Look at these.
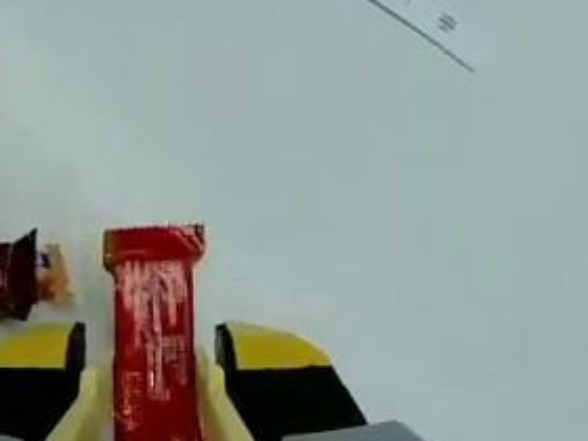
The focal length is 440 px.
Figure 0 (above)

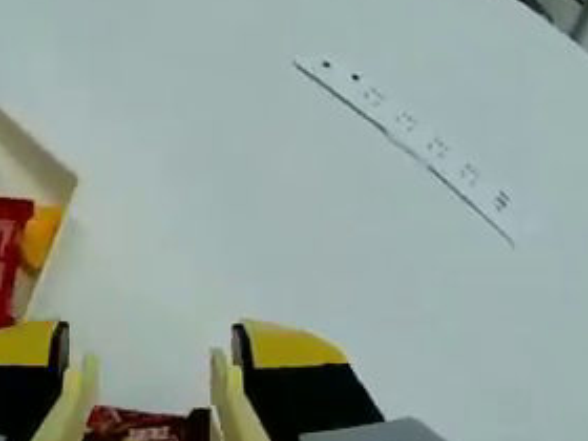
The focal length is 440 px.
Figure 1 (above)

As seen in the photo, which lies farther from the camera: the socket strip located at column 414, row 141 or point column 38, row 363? The more distant is the socket strip located at column 414, row 141.
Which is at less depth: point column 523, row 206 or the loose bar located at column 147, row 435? It's the loose bar located at column 147, row 435.
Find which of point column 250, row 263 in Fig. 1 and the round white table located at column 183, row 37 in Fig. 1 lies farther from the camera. The farther one is the round white table located at column 183, row 37 in Fig. 1.
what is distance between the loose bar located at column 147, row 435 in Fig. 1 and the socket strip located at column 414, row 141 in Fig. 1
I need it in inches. My estimate is 13.3 in.
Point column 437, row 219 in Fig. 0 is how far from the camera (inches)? Roughly 9.4 in.
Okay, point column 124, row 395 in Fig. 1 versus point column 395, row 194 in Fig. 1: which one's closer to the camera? Should be point column 124, row 395 in Fig. 1.
